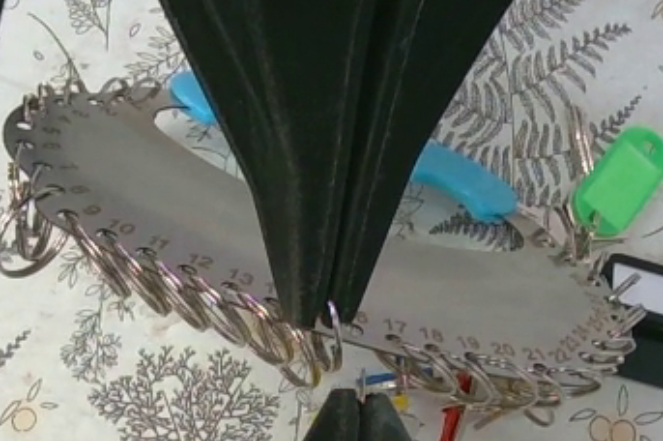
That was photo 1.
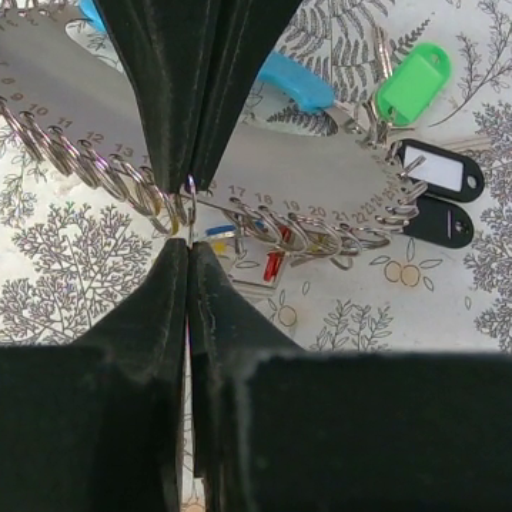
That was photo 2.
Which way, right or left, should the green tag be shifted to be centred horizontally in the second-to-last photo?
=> left
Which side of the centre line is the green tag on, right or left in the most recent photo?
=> right
